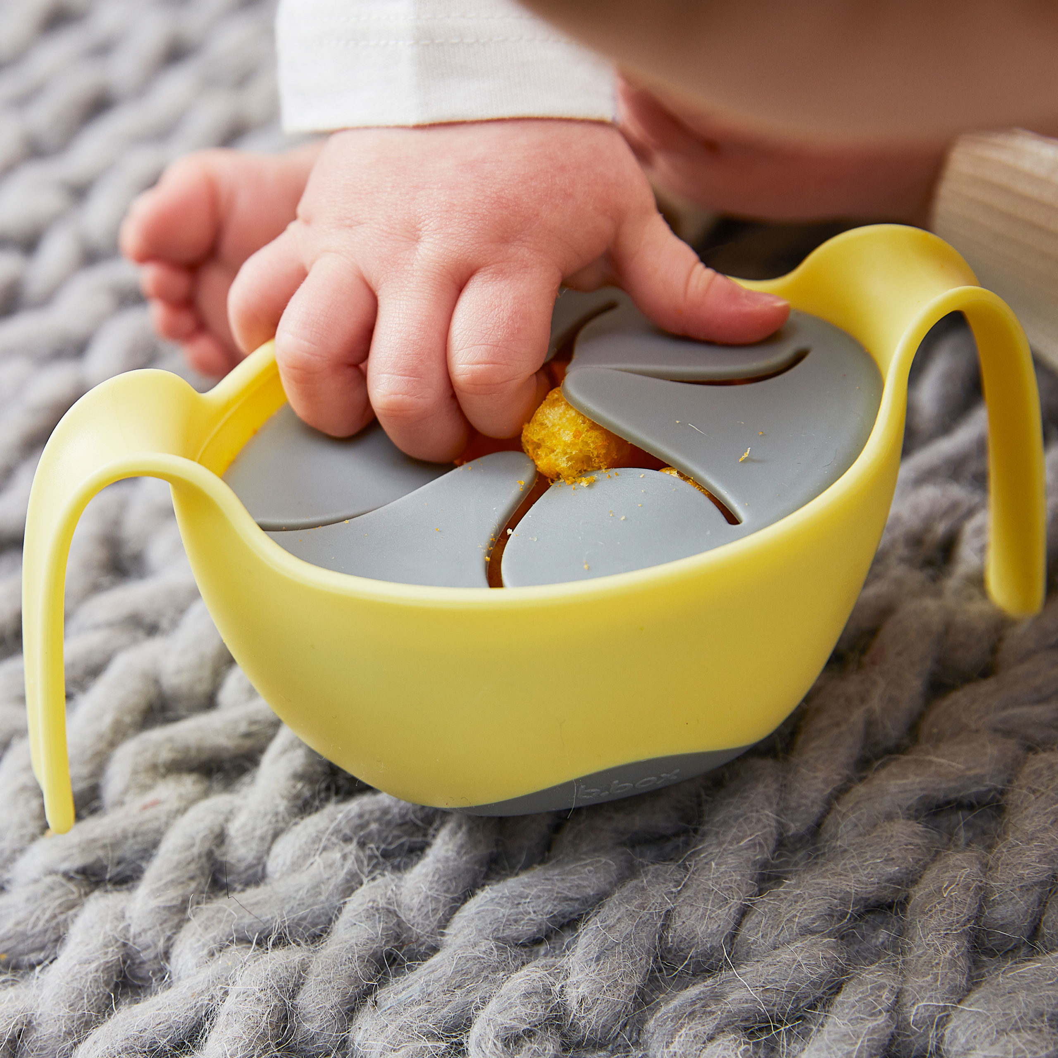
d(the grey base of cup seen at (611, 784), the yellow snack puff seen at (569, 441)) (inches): 2.4
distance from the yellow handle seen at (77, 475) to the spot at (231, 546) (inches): 1.1
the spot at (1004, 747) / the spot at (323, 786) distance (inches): 5.1
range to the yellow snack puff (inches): 11.2
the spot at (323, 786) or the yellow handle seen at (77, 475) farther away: spot at (323, 786)
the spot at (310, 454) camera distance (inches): 11.6
